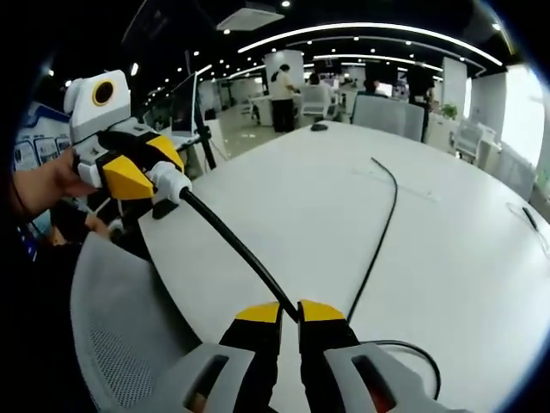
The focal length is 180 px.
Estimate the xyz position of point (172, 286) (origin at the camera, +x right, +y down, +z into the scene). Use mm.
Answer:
(-212, 137, 282)

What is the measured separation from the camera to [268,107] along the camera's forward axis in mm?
3642

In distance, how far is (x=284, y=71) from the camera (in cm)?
263.6

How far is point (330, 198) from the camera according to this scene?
17.30 inches

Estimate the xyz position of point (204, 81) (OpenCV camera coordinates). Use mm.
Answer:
(-2570, -4328, 4326)

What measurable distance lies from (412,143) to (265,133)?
338.8 cm

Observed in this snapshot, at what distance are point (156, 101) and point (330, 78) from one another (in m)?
5.040

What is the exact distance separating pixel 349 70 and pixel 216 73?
14.411 feet

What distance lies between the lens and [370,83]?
1.849m

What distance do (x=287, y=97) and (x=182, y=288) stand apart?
3.591m

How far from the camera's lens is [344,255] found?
30.8 centimetres

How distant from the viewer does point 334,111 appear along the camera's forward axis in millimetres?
2752

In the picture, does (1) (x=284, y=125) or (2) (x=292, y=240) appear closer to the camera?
(2) (x=292, y=240)

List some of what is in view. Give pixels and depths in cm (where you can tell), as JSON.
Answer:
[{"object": "cable", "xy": [233, 242]}, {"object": "gland", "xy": [168, 183], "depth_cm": 9.4}]

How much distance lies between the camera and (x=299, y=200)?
0.445 metres

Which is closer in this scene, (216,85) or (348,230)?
(348,230)

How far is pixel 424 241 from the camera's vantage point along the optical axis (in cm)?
29.8

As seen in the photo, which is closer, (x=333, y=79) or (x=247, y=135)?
(x=333, y=79)
